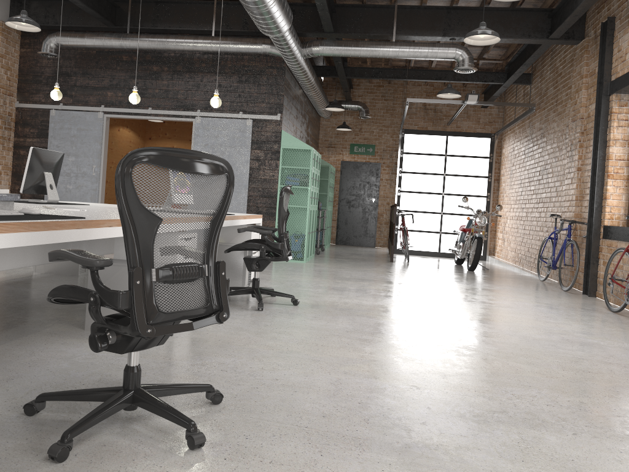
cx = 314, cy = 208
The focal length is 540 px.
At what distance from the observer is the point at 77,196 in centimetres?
909

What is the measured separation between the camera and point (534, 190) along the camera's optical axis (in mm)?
10029

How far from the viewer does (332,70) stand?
36.7 ft

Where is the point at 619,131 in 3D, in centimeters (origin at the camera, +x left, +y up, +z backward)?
(-379, 95, -676)

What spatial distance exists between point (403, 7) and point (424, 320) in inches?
212

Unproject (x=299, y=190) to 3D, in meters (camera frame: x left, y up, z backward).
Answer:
(0.25, 0.30, -9.04)

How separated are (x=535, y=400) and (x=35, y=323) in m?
3.12

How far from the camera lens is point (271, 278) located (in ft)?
21.8

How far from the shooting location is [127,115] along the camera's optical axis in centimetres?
902

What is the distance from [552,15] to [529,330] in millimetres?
5343

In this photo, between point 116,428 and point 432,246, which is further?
point 432,246

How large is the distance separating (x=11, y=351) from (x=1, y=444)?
121 cm

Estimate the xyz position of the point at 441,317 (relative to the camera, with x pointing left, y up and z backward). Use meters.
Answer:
(-1.13, -0.97, -4.84)

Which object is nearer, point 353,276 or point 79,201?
point 353,276

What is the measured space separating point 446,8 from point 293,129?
328 centimetres

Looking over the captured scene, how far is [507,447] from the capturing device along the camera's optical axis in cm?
217

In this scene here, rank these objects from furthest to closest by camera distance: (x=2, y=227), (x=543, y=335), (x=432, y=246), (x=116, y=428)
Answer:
1. (x=432, y=246)
2. (x=543, y=335)
3. (x=116, y=428)
4. (x=2, y=227)

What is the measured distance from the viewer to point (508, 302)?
19.7 ft

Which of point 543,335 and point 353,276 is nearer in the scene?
point 543,335

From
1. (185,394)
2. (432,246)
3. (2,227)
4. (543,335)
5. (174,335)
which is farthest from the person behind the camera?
(432,246)

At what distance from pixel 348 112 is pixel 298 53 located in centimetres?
573

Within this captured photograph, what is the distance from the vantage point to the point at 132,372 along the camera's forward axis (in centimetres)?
216

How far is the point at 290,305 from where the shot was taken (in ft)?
16.2
